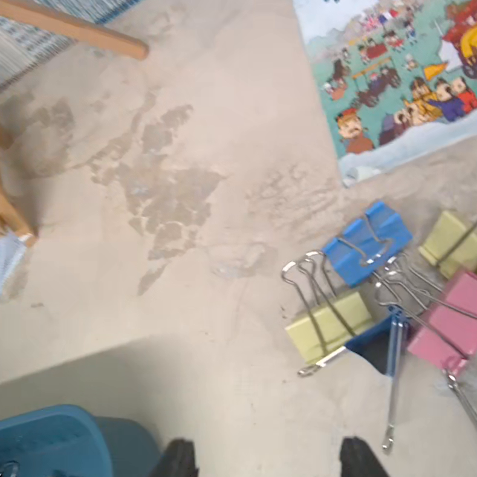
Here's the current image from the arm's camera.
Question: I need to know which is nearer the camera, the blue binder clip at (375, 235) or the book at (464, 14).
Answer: blue binder clip

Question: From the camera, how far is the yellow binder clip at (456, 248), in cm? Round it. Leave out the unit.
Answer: 24

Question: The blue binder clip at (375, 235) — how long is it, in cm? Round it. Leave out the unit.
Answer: 5

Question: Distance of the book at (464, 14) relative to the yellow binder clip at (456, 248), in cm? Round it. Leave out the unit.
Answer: 17

